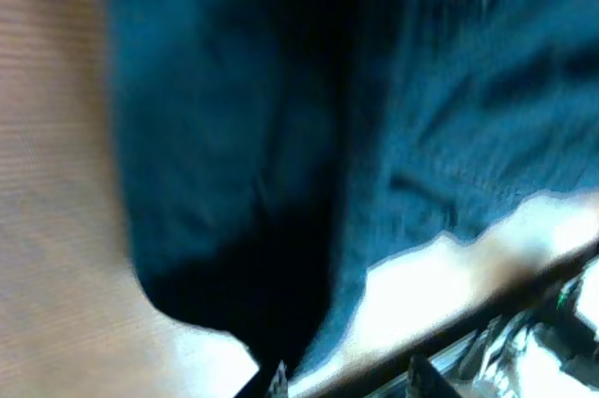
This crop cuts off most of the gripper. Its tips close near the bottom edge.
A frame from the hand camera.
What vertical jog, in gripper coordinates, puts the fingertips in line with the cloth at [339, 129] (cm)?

up: 4.1

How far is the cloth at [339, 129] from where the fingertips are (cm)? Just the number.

8.5

